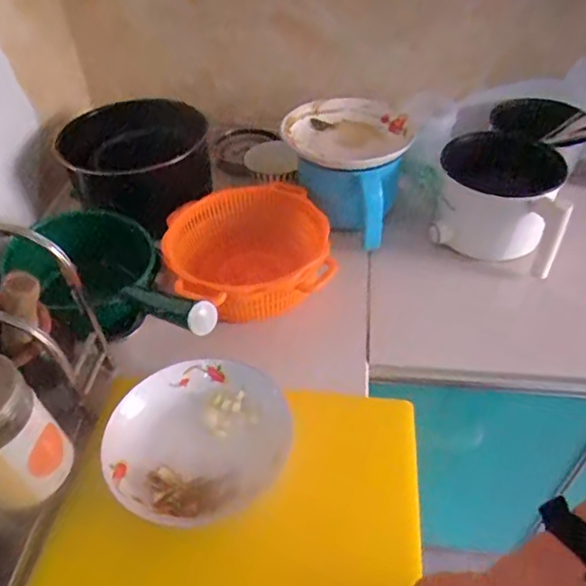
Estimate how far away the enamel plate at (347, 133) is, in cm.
83.6
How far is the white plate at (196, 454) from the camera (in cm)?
57.3
